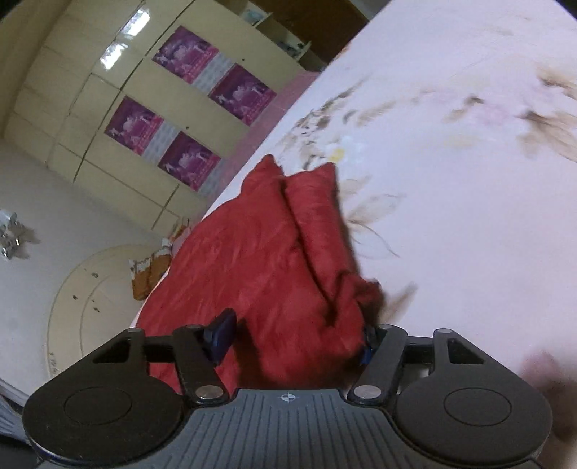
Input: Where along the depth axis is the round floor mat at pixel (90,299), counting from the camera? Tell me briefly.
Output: Looks like 128.2cm.
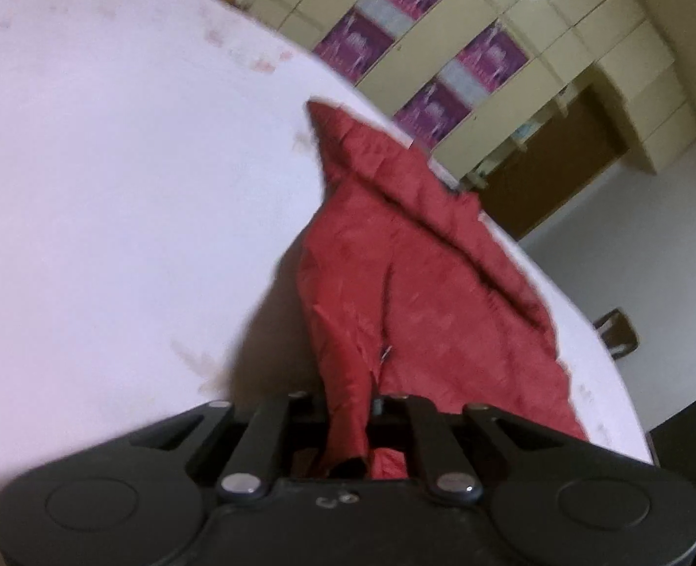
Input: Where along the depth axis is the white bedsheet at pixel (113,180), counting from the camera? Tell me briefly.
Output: Looks like 17.0cm.
